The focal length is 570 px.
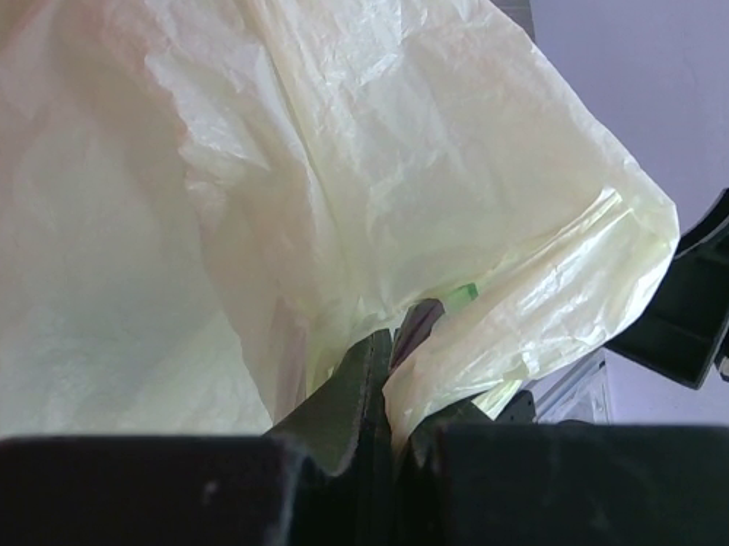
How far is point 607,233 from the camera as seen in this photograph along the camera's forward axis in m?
0.124

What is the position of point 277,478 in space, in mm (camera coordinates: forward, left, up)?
(36, 5, -13)

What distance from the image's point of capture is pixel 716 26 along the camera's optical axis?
58.8 cm

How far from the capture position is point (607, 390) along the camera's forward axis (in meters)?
0.812

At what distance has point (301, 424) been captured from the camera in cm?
8.8

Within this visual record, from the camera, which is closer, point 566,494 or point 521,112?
point 566,494

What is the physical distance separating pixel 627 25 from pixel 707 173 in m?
0.199

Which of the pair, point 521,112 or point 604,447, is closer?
point 604,447

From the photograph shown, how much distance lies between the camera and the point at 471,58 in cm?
14.6

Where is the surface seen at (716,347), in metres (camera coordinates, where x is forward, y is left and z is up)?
(0.250, -0.161, -0.034)

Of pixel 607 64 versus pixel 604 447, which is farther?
pixel 607 64

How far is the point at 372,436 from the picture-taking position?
0.288 ft

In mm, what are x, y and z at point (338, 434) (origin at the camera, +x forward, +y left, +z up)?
(81, 4, -23)

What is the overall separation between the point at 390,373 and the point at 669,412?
78.5cm

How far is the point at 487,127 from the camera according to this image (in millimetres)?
144

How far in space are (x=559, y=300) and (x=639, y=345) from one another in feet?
0.612

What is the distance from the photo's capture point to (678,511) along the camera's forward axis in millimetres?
31

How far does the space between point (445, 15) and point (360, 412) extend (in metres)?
0.109

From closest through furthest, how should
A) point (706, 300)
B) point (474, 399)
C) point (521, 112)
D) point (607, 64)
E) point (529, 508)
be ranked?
point (529, 508)
point (474, 399)
point (521, 112)
point (706, 300)
point (607, 64)

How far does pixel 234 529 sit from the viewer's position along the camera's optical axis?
32 mm

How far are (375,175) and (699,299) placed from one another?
0.627 feet

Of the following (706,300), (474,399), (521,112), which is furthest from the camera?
(706,300)

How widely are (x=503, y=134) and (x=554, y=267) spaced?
43mm
